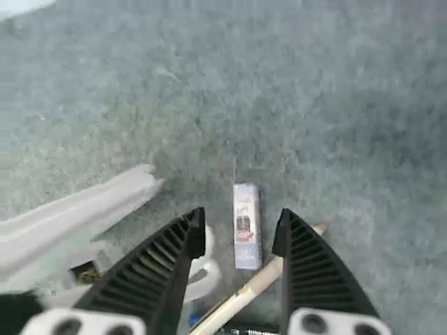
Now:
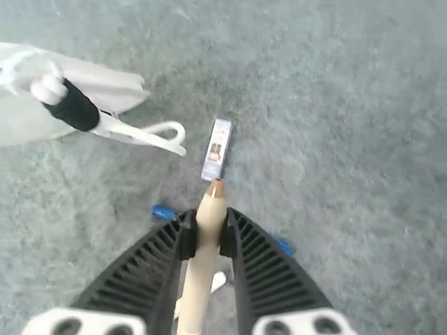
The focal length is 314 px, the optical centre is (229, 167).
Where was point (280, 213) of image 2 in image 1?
hidden
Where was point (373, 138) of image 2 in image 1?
out of view
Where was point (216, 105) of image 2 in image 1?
[232, 167]
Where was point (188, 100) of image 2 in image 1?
[197, 171]
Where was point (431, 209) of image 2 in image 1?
out of view
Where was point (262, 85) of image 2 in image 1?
[280, 123]
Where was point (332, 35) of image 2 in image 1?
[349, 31]
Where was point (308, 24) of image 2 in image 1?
[313, 29]
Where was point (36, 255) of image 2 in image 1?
out of view
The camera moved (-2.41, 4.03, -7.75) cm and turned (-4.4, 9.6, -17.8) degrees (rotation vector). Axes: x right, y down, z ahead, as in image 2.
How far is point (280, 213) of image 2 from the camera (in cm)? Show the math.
Match in image 1: hidden, so can't triangulate
Depth by eye ≈ 30.4 cm
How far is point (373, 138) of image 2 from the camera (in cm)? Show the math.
Match in image 1: out of view, so can't triangulate
Depth by eye ≈ 30.6 cm
